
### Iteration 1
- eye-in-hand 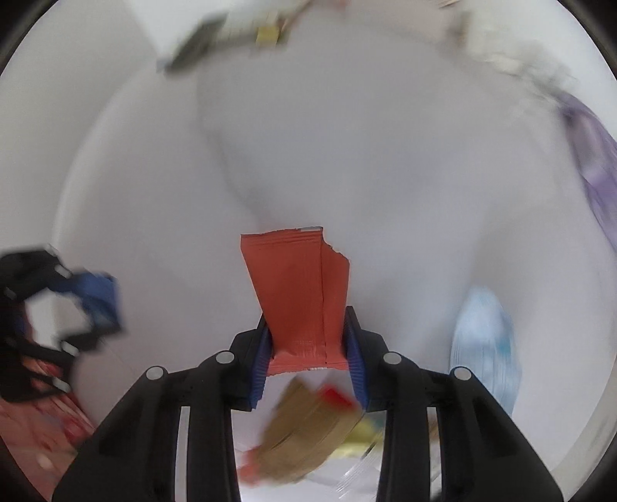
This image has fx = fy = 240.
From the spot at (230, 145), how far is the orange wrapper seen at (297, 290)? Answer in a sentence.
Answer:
Measured in 3D, the distance from the spot at (230, 145) to the orange wrapper seen at (297, 290) is 0.22 metres.
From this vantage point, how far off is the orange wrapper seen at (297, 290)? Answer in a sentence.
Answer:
By my estimate, the orange wrapper seen at (297, 290) is 0.10 metres from the camera.
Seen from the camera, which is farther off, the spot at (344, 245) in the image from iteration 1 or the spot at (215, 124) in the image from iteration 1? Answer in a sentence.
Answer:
Given the spot at (344, 245) in the image from iteration 1 and the spot at (215, 124) in the image from iteration 1, the farther one from the lens is the spot at (215, 124) in the image from iteration 1.
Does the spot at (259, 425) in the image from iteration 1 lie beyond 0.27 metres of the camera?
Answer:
Nope.

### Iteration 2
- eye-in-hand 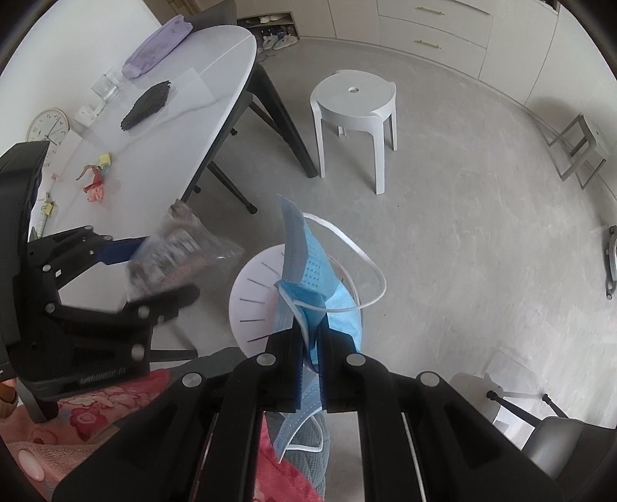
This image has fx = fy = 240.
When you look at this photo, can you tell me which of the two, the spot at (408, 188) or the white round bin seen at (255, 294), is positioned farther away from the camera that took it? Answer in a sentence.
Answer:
Comparing the white round bin seen at (255, 294) and the spot at (408, 188), the more distant object is the spot at (408, 188).
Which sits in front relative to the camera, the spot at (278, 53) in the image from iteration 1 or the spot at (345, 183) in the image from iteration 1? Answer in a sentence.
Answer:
Of the two, the spot at (278, 53) in the image from iteration 1 and the spot at (345, 183) in the image from iteration 1, the one nearest the camera is the spot at (345, 183) in the image from iteration 1.
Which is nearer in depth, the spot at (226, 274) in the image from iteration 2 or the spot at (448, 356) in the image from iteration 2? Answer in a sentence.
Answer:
Comparing the spot at (226, 274) in the image from iteration 2 and the spot at (448, 356) in the image from iteration 2, the smaller distance from the camera belongs to the spot at (448, 356) in the image from iteration 2.
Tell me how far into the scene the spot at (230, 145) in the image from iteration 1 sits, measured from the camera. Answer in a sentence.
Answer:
Seen from the camera, the spot at (230, 145) in the image from iteration 1 lies at a depth of 0.25 metres.
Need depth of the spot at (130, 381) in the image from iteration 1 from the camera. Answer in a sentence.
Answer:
Seen from the camera, the spot at (130, 381) in the image from iteration 1 lies at a depth of 0.20 metres.
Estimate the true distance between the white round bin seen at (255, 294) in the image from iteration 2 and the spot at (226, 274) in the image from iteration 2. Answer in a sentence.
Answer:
The 3D distance between the white round bin seen at (255, 294) in the image from iteration 2 and the spot at (226, 274) in the image from iteration 2 comes to 0.59 metres.
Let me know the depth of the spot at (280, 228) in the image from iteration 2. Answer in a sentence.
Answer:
Measured from the camera, the spot at (280, 228) in the image from iteration 2 is 1.04 metres away.
